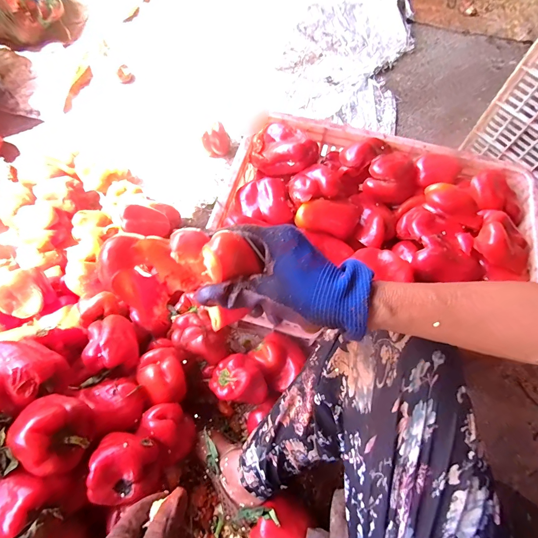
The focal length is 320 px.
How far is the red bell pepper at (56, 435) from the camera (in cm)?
43.3
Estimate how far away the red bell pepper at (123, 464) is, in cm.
45.5
